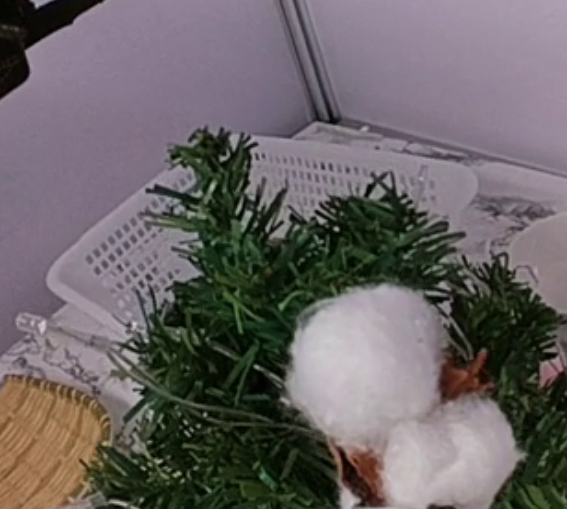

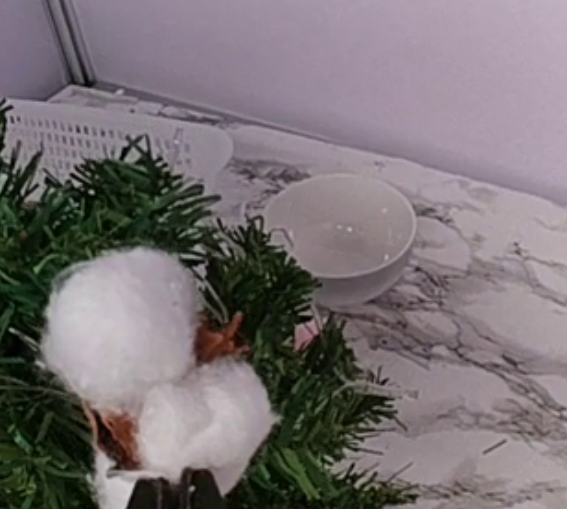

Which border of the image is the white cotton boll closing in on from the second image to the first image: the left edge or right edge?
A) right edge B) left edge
A
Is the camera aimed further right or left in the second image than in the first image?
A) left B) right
B
